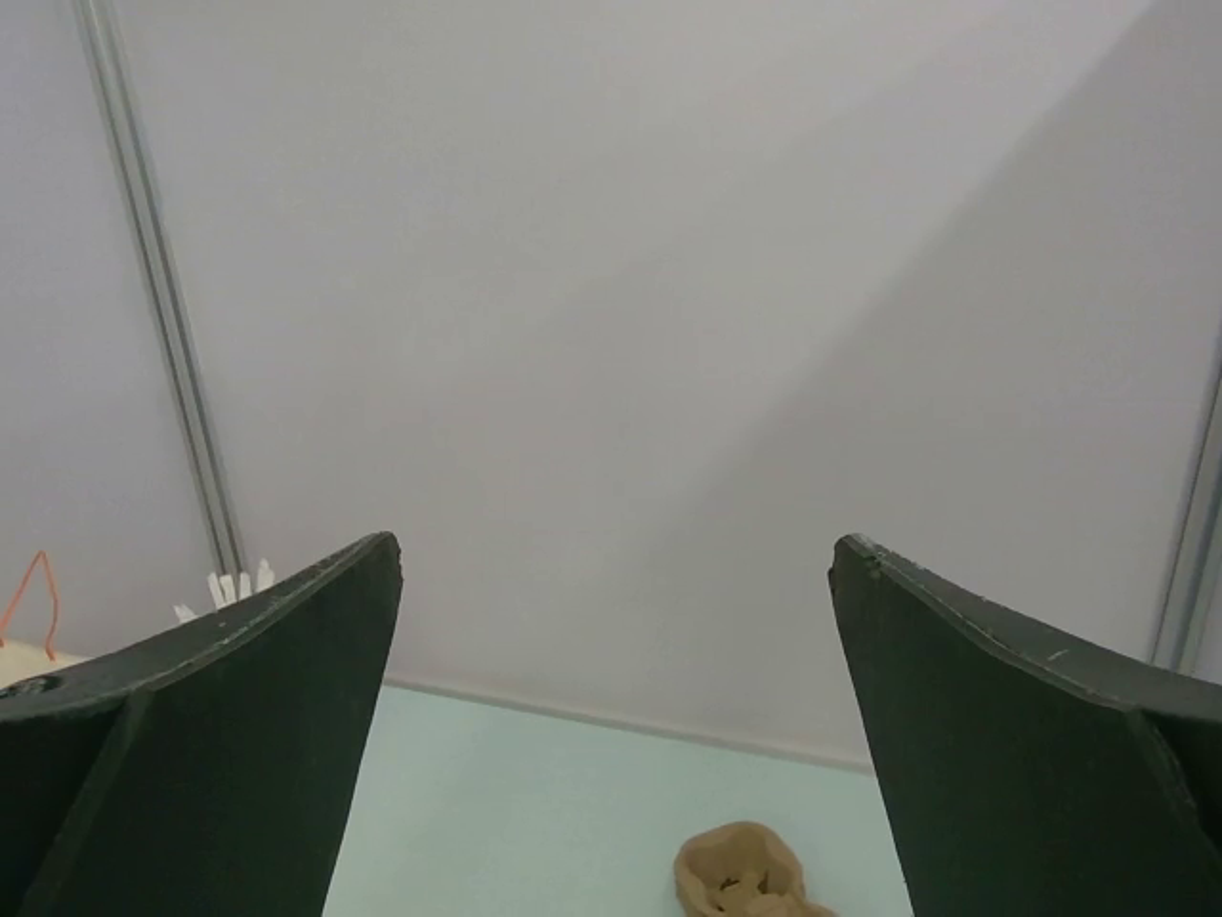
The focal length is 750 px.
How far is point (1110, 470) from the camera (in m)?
0.715
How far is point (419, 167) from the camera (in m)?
0.842
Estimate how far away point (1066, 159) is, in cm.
64.8
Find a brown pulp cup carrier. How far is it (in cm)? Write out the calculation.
Pixel: (736, 870)
Endpoints: (674, 869), (800, 869)
Size in the image = 800 - 674 = 126 px
Actual size: about 11.3 cm
Distance from the camera = focal length * actual size / size in the image = 750 * 11.3 / 126 = 67.3 cm
